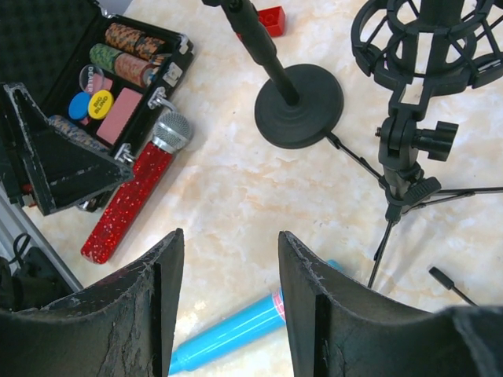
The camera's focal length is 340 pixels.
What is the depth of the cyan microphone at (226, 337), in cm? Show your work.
Physical size ≈ 3.0 cm
Endpoints: (220, 323), (233, 350)
Size in the image = sqrt((233 - 220)^2 + (350 - 323)^2) = 30 px
Distance = focal length * physical size / size in the image = 340 * 3.0 / 30 = 34.0 cm
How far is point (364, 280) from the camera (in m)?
0.34
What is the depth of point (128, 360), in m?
0.07
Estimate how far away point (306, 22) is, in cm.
45.4
